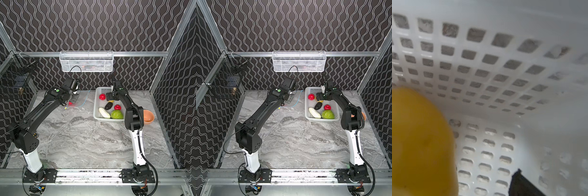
Check if pixel (x=527, y=110) is closer to camera than the frame-cropped yellow potato at (x=408, y=151). Write 1 for yes and 0 for no.
0
Between pixel (x=401, y=50) and pixel (x=481, y=104), what's closest to the camera?
In this photo, of pixel (x=401, y=50) and pixel (x=481, y=104), the one closer to the camera is pixel (x=401, y=50).
Please report how much more distance separates the camera from pixel (x=397, y=108) than from pixel (x=405, y=28).
The distance from the camera to pixel (x=397, y=108) minus the distance to pixel (x=405, y=28) comes out to 0.024 m.
What distance is there between pixel (x=401, y=139) and the frame-cropped yellow potato at (x=408, y=151)?
From pixel (x=401, y=139) to the frame-cropped yellow potato at (x=408, y=151) it is 0.007 m.
If I'm looking through this camera, how far away is pixel (x=401, y=139)?
Pixel (x=401, y=139) has a depth from the camera of 0.077 m.
Estimate, in the real 3D scene, the distance from pixel (x=405, y=28) to pixel (x=401, y=50).
The distance of pixel (x=405, y=28) from pixel (x=401, y=50) is about 0.017 m.
